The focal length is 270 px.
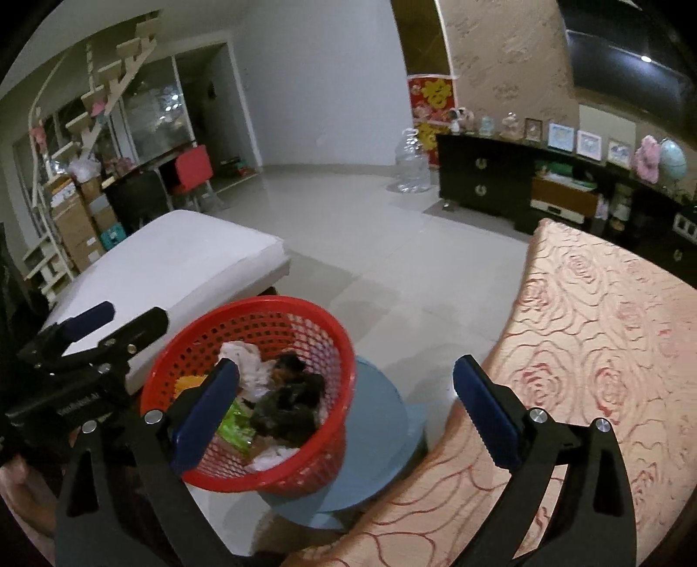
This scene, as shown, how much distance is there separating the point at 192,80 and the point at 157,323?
5.209 meters

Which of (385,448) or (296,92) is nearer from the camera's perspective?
(385,448)

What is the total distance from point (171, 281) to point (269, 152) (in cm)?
318.8

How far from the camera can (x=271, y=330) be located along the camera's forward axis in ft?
0.999

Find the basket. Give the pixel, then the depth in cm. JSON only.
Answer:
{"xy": [261, 305], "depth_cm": 29.2}

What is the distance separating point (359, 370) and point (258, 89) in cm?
338.8

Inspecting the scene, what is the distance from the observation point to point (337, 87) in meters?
1.834

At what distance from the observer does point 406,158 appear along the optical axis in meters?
1.604

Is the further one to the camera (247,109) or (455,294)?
(247,109)

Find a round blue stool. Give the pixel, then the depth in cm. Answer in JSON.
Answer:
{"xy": [379, 419], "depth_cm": 32.8}

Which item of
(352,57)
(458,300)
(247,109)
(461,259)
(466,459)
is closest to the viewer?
(466,459)

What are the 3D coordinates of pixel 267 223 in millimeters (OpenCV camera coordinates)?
(-542, -442, 1765)

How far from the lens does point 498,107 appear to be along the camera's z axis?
114.5cm

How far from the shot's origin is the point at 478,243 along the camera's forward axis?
112.2 centimetres

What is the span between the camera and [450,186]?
4.227 ft

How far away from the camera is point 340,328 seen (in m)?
0.235

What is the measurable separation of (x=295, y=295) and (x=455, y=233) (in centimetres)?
80.5

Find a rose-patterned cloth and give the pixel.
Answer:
[610,349]

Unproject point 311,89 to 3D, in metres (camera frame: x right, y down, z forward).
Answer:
(-0.330, -1.863, 2.018)

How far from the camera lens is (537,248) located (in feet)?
1.229
